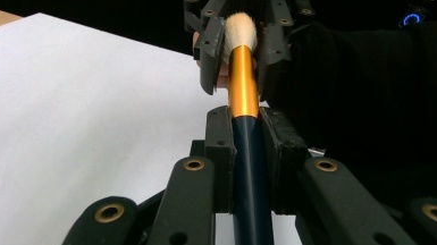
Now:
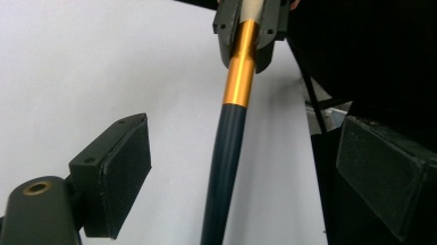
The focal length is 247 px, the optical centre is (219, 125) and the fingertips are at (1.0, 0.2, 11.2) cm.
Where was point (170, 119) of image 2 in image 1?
[152, 161]
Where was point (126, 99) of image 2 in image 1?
[107, 140]
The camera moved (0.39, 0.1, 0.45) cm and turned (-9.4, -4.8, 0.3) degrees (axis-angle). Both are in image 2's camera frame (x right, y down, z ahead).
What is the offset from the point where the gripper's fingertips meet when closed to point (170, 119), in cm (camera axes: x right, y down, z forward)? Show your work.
In image 1: (152, 161)
Lens distortion: small
With the camera's turn undone = (152, 161) rotated by (9.4, 4.8, -0.3) degrees = (174, 120)
Disparity in x = 174 - 170 = 4 px, too small to triangulate
Estimated depth ~ 27.9 cm
Right of the camera = (x - centre x) * depth / focal length = (170 - 219) * 27.9 / 247 = -5.5 cm
Down from the camera = (y - centre y) * depth / focal length = (119 - 125) * 27.9 / 247 = -0.7 cm
From the fingertips = (right, down, depth) - fingertips = (-5.5, -0.7, 27.9) - (1.0, 0.2, 11.2) = (-6.5, -0.9, 16.7) cm
If I closed now, would that point be between the fingertips? no
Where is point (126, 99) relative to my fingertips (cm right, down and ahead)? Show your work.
In image 1: (107, 140)
Lens distortion: small
With the camera's turn undone = (107, 140) rotated by (9.4, 4.8, -0.3) degrees = (131, 100)
Disparity in x = 131 - 126 = 5 px, too small to triangulate
Estimated depth ~ 28.5 cm
Right of the camera = (x - centre x) * depth / focal length = (126 - 219) * 28.5 / 247 = -10.7 cm
Down from the camera = (y - centre y) * depth / focal length = (99 - 125) * 28.5 / 247 = -3.0 cm
From the fingertips = (right, down, depth) - fingertips = (-10.7, -3.0, 28.5) - (1.0, 0.2, 11.2) = (-11.7, -3.2, 17.3) cm
If I closed now, would that point be between the fingertips? no
